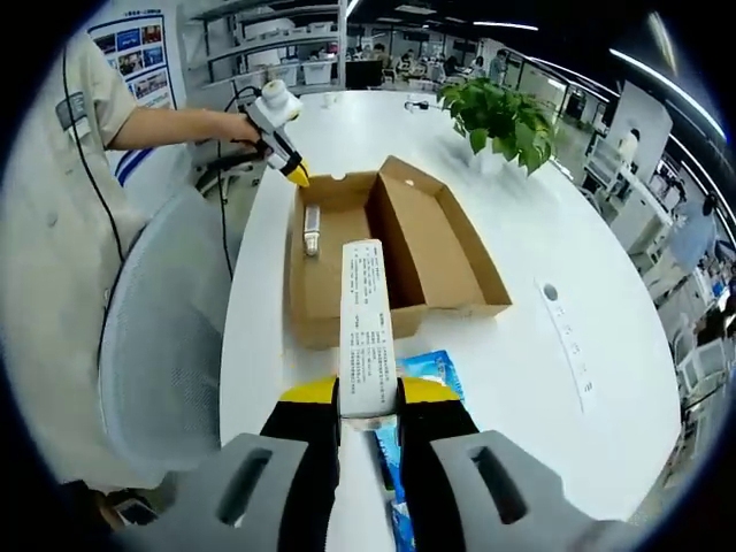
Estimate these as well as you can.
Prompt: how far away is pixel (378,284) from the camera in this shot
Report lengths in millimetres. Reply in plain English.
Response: About 140 millimetres.

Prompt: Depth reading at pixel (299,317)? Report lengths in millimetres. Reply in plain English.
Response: Around 254 millimetres.

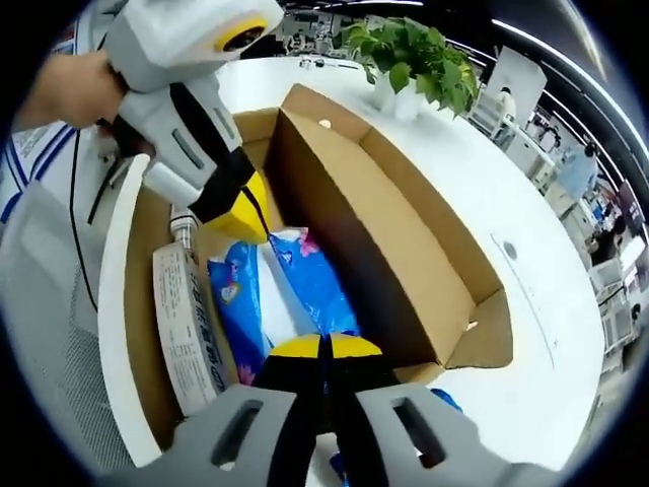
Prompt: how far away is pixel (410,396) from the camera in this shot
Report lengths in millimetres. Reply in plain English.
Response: About 50 millimetres.

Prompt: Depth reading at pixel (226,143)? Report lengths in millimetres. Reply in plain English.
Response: Around 116 millimetres.

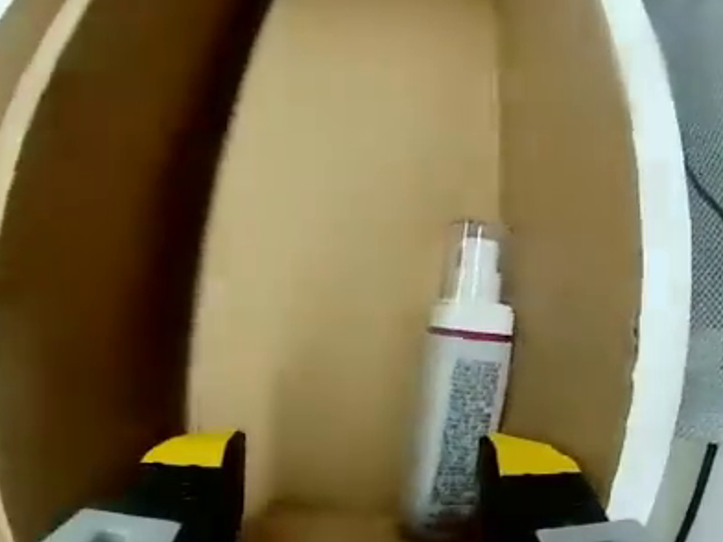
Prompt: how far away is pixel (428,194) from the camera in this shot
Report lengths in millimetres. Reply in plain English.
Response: About 159 millimetres.

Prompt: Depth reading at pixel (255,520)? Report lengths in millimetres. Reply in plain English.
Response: Around 131 millimetres.

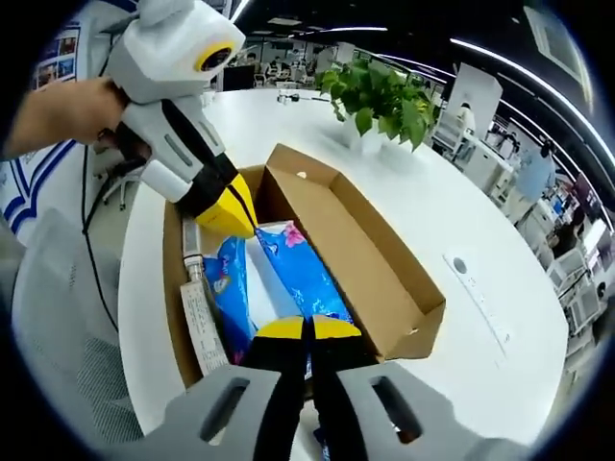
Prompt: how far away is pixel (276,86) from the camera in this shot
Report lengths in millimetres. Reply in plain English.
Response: About 4263 millimetres.

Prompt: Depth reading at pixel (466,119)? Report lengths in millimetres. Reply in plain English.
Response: Around 2733 millimetres.

